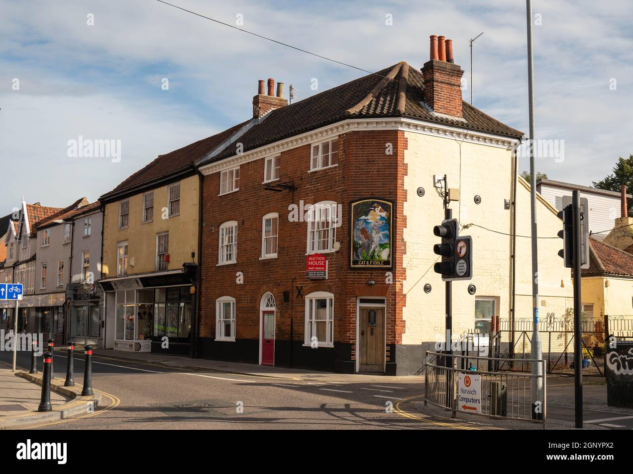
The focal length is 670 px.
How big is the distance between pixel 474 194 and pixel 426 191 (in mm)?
2274

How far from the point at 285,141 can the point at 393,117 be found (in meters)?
4.91

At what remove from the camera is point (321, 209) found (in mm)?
24032

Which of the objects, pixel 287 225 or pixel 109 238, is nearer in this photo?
pixel 287 225

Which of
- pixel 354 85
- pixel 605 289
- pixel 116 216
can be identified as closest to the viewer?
pixel 354 85

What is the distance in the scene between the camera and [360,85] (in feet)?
88.0

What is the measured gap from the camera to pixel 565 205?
37.7 feet

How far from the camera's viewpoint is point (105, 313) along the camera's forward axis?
39.4 metres

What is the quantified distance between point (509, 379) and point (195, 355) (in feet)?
63.8

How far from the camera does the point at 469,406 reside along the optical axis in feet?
39.5

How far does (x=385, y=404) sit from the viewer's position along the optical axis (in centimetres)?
1400

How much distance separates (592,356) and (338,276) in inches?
357

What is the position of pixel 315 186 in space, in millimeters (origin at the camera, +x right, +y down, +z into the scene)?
(-45, -1867, 24422)

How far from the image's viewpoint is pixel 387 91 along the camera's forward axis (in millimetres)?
24928

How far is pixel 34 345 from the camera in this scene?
18.6 metres

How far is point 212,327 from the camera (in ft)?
96.1

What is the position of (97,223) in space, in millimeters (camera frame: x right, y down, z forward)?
(-13531, -845, 41157)

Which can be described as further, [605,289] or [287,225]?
[605,289]

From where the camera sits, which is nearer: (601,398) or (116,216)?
(601,398)

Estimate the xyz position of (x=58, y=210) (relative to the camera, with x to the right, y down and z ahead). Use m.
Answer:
(-22.01, -2.27, 56.86)

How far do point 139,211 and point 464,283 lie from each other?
19677 millimetres

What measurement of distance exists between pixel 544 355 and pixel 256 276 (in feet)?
37.5

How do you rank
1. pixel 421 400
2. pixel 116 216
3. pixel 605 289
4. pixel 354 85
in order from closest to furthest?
1. pixel 421 400
2. pixel 354 85
3. pixel 605 289
4. pixel 116 216
